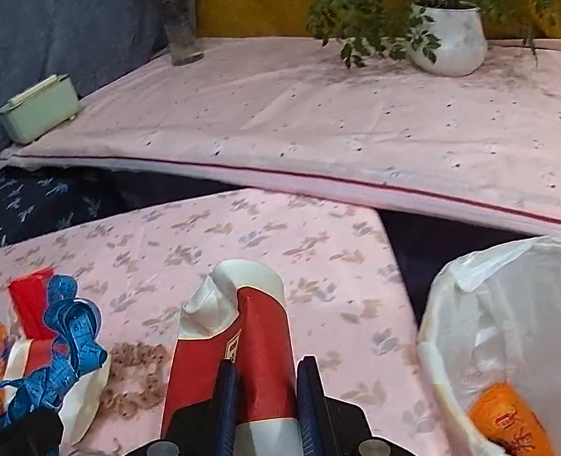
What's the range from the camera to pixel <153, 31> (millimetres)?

Maybe 1215 mm.

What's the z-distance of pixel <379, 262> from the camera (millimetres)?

About 402 mm from the camera.

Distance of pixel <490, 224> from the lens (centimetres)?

40.3 cm from the camera.

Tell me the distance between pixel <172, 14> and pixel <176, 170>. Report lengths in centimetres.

About 73.5 cm.

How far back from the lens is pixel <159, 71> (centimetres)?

Its depth is about 112.8 cm.

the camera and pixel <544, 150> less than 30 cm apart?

no

